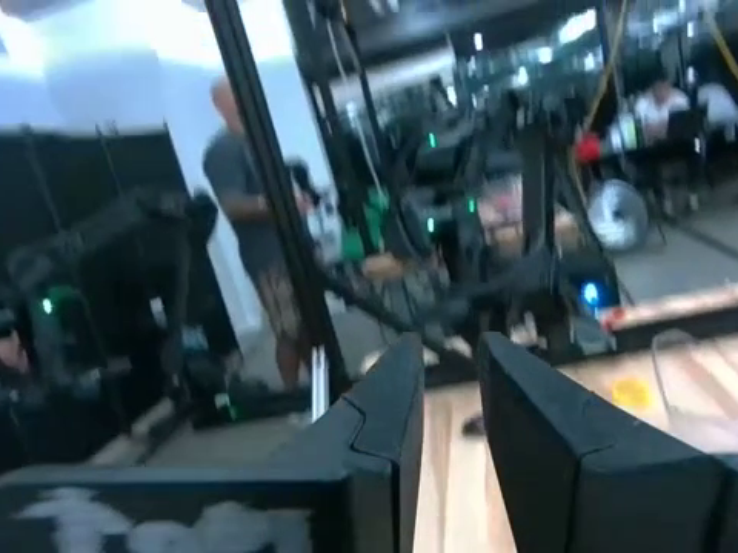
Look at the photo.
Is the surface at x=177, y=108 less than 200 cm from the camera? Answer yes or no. No.
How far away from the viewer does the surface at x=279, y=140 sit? 76.7 cm.
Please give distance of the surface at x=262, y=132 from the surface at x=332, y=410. 71.7 cm.
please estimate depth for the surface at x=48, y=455 268.5 cm.
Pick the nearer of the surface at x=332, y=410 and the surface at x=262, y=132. The surface at x=332, y=410.
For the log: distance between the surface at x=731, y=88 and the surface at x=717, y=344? 470.0 cm.
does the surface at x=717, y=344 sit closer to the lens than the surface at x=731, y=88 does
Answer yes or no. Yes.
